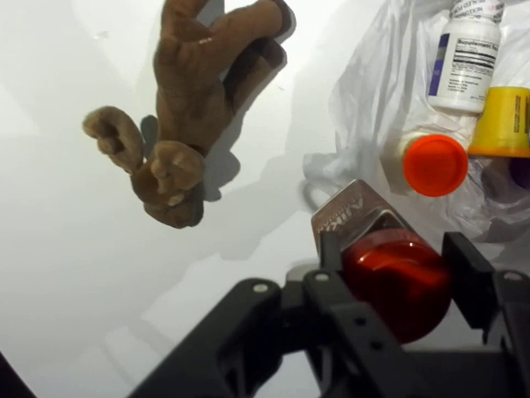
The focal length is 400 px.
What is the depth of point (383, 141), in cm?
28.1
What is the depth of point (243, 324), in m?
0.101
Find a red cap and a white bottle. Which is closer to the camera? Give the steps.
Red cap: at (397, 277), depth ≈ 15.1 cm
White bottle: at (468, 46), depth ≈ 30.8 cm
Depths: 15.1 < 30.8
Closer to the camera: red cap
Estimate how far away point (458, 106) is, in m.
0.320
